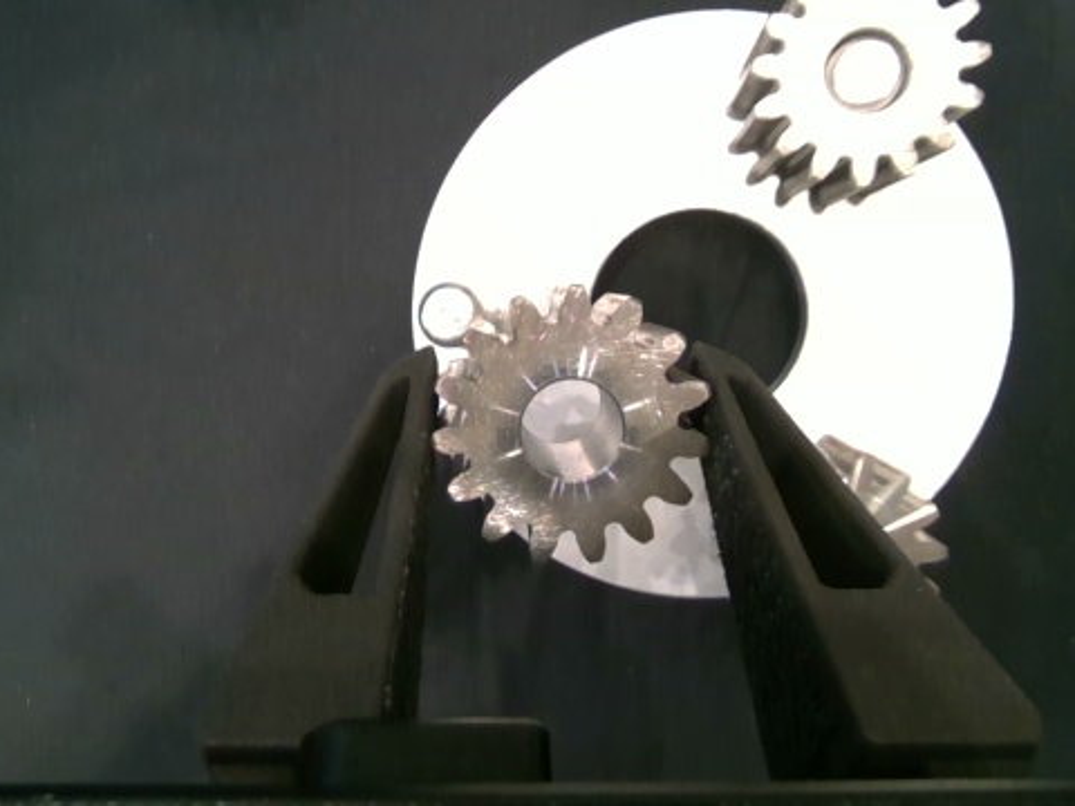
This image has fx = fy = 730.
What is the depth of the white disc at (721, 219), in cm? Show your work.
Physical size ≈ 13.1 cm
Opposite edges: (466, 144), (1012, 305)
Apparent size = √((1012 − 466)² + (305 − 144)²) = 569 px
Distance = focal length × physical size ÷ apparent size = 730 × 13.1 ÷ 569 = 16.8 cm
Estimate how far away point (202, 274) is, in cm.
20.0
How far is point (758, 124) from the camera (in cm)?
14.5
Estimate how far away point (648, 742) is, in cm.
19.4
